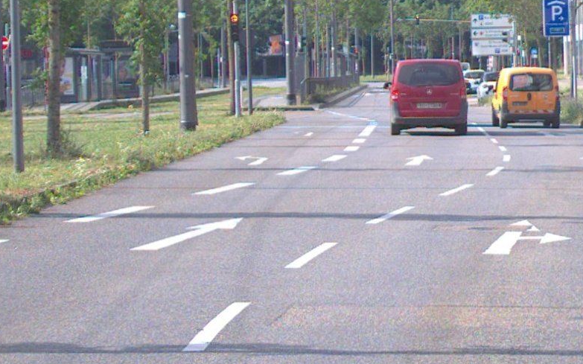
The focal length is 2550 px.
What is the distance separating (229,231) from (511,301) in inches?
284

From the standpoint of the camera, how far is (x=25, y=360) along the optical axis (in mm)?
13415

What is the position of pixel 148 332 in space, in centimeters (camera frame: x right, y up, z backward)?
(-83, -87, -1494)

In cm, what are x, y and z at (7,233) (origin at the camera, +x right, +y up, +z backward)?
(-259, -46, -2360)

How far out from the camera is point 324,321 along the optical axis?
15613 mm

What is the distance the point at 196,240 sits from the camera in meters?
22.7

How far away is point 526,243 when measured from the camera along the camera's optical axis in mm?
22453

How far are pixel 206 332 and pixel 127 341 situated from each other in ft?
2.30

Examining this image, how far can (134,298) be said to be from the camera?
1719 cm

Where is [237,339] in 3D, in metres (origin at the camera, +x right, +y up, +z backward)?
(-0.30, -0.89, -14.50)

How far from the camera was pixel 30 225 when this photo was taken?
25.1 meters

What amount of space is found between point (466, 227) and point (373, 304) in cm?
806

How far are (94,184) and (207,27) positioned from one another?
27335 millimetres

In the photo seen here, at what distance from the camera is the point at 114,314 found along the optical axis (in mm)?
15912

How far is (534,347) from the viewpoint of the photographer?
46.4ft

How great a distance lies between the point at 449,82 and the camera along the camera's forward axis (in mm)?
61582
